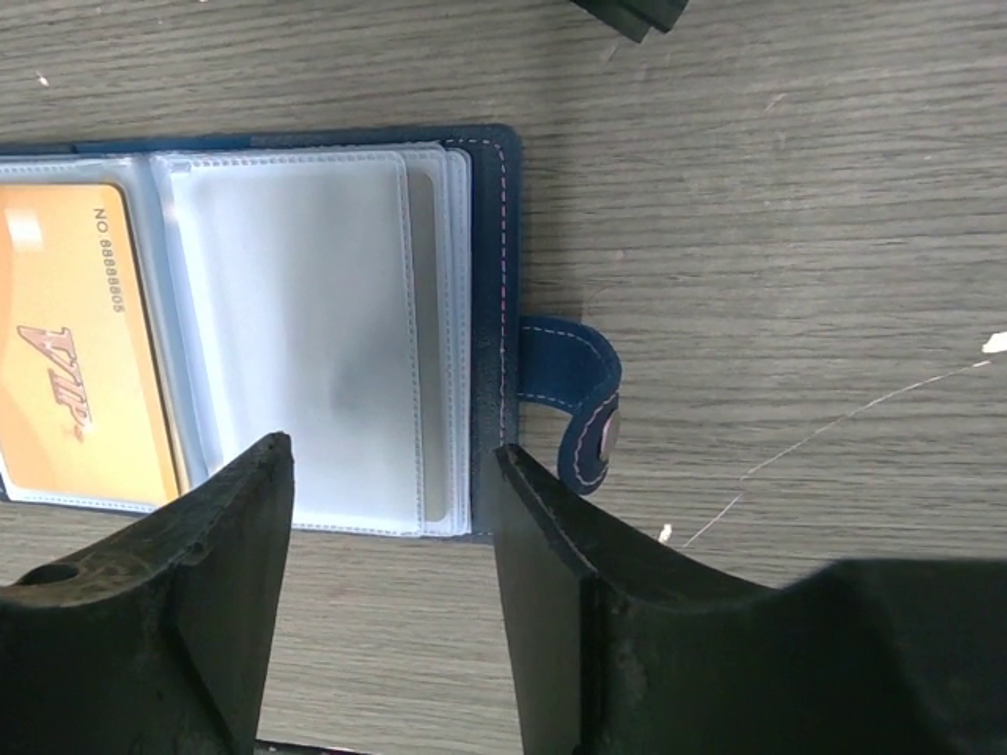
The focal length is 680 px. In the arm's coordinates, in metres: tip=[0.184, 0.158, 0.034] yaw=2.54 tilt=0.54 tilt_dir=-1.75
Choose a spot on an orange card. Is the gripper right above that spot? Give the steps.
Orange card: at (55, 345)
Spot straight below the gripper: (406, 426)
Error right in the picture ≈ -0.090 m
Error up in the picture ≈ 0.015 m
Picture right, in the arm's axes = (cos(yaw), sin(yaw)) = (cos(2.54), sin(2.54)) = (-0.824, 0.566)
Picture up, in the arm's axes = (-sin(yaw), cos(yaw)) = (-0.566, -0.824)
Move = error right * picture right + error up * picture up = -0.090 * (-0.824, 0.566) + 0.015 * (-0.566, -0.824) = (0.066, -0.063) m
New position = tip + move = (0.184, 0.158) + (0.066, -0.063) = (0.250, 0.095) m
Length of the move = sqrt(0.066^2 + (-0.063)^2) = 0.091 m
Lined up (within 0.02 m)? 0.091 >= 0.02, so no
